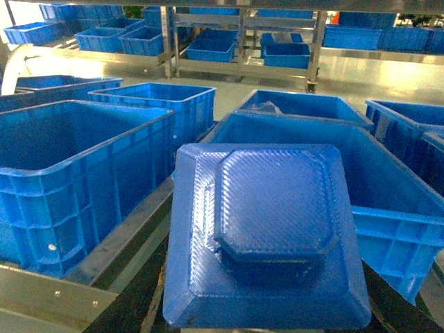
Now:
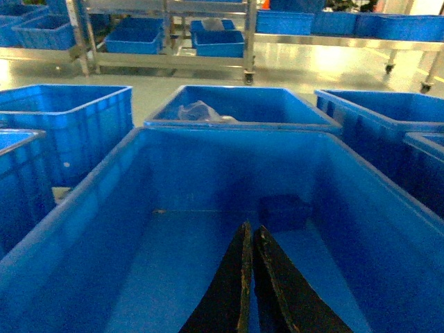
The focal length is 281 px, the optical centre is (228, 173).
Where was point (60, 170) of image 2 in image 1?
[171, 139]
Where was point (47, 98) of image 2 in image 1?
[153, 92]
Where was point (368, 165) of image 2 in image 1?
[380, 144]
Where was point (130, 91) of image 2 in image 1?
[214, 91]
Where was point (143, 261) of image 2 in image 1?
hidden
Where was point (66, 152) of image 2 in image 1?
[176, 128]
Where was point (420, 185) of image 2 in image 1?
[428, 169]
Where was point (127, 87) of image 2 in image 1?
[212, 88]
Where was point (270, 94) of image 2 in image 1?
[326, 101]
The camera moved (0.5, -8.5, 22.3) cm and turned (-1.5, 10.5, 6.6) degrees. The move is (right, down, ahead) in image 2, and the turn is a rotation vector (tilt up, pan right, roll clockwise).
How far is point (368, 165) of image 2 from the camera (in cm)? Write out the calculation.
Same point in image 1: (380, 144)
Lens distortion: small
Without the rotation = (380, 144) rotated by (1.5, -10.5, -6.6) degrees = (315, 126)
Shift in x = 315 − 368 = -53 px
Pixels from centre = 315 − 228 = 87 px
Depth = (focal length × move right − pixels from centre × move ahead) / shift = (281 × 0.5 − 87 × 22.3) / (-53) = (140.5 − 1940.1) / (-53) = -1799.6 / (-53) = 34.0 cm
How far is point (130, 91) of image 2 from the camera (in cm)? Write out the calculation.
Same point in image 1: (214, 91)
Lens distortion: small
Without the rotation = (214, 91) rotated by (1.5, -10.5, -6.6) degrees = (151, 86)
Shift in x = 151 − 130 = 21 px
Pixels from centre = 151 − 228 = -77 px
Depth = (focal length × move right − pixels from centre × move ahead) / shift = (281 × 0.5 − (-77) × 22.3) / 21 = (140.5 − (-1717.1)) / 21 = 1857.6 / 21 = 88.5 cm
